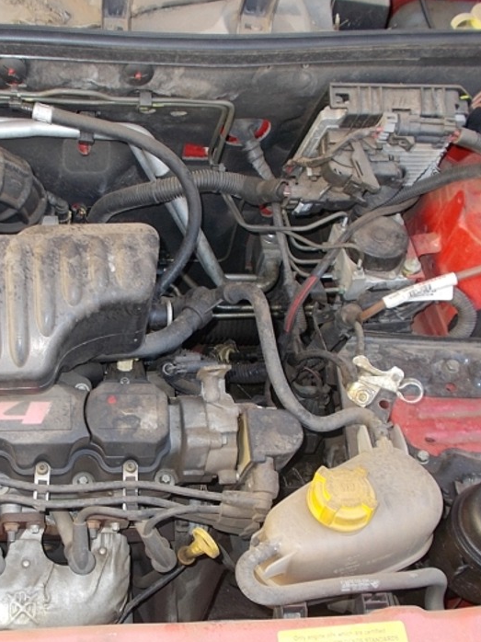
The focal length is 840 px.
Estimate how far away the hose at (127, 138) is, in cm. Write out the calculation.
Edges: (34, 103), (166, 290)
True span ≈ 24.6 cm
Apparent span = sqrt((166 - 34)^2 + (290 - 103)^2) = 229 px
Distance from the camera = focal length * true span / apparent span = 840 * 24.6 / 229 = 90.2 cm
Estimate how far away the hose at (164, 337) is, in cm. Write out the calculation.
Edges: (123, 359), (221, 287)
True span ≈ 13.3 cm
Apparent span = sqrt((221 - 123)^2 + (359 - 287)^2) = 122 px
Distance from the camera = focal length * true span / apparent span = 840 * 13.3 / 122 = 91.6 cm
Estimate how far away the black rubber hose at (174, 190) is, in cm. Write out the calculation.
Edges: (92, 205), (286, 184)
True span ≈ 23.0 cm
Apparent span = sqrt((286 - 92)^2 + (205 - 184)^2) = 195 px
Distance from the camera = focal length * true span / apparent span = 840 * 23.0 / 195 = 99.1 cm
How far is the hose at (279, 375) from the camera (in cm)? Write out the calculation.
Edges: (230, 282), (375, 439)
True span ≈ 23.0 cm
Apparent span = sqrt((375 - 230)^2 + (439 - 282)^2) = 214 px
Distance from the camera = focal length * true span / apparent span = 840 * 23.0 / 214 = 90.3 cm
